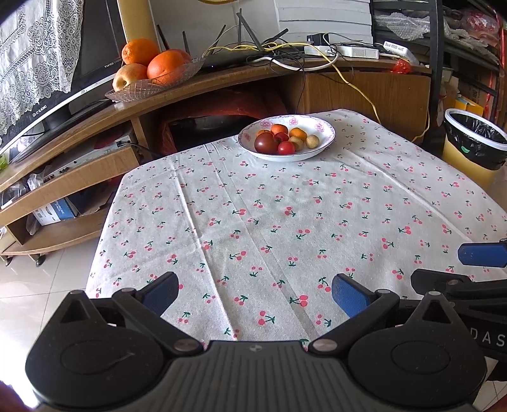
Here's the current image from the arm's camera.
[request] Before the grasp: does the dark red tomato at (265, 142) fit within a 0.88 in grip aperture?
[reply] no
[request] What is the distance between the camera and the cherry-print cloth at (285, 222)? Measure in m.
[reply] Maybe 0.293 m.
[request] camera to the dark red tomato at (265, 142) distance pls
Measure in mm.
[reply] The dark red tomato at (265, 142) sits about 383 mm away.
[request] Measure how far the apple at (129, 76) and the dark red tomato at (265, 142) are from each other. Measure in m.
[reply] About 0.320 m, straight-line.
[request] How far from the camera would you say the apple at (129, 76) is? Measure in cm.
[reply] Looks like 36.7 cm.
